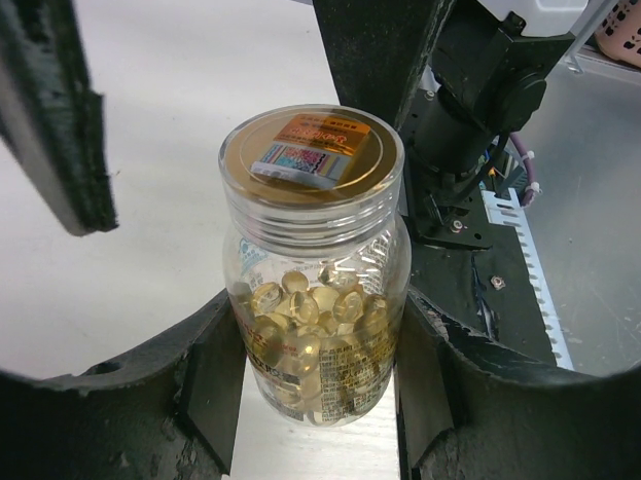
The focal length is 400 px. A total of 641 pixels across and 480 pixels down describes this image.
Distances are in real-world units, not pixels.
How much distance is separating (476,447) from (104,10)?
1.581 feet

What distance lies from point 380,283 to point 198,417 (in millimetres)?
50

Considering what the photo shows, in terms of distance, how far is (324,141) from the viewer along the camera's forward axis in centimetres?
8.5

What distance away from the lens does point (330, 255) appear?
0.083 m

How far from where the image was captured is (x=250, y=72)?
15.54 inches

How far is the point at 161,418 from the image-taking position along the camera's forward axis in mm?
65

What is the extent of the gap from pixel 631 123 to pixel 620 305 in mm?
316

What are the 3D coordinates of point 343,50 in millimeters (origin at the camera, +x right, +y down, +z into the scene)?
(5, -45, 95)

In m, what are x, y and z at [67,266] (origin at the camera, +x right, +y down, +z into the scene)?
(-0.156, 0.017, 0.249)

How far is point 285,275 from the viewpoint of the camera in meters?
0.088

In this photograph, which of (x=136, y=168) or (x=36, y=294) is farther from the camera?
(x=136, y=168)

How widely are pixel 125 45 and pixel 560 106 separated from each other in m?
0.504

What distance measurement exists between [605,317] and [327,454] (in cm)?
25.7

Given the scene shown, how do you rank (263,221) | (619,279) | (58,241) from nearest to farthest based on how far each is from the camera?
(263,221), (58,241), (619,279)

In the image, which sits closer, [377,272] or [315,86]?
[377,272]

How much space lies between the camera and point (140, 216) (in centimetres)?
28.0

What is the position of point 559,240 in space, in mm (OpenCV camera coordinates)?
(219, 0, 362)

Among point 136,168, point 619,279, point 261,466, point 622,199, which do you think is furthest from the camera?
point 622,199

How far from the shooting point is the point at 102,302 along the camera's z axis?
242 mm

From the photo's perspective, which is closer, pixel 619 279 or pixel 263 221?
pixel 263 221

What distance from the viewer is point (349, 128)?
0.288ft

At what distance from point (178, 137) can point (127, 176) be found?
0.056 meters

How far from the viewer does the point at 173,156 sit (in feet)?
1.034
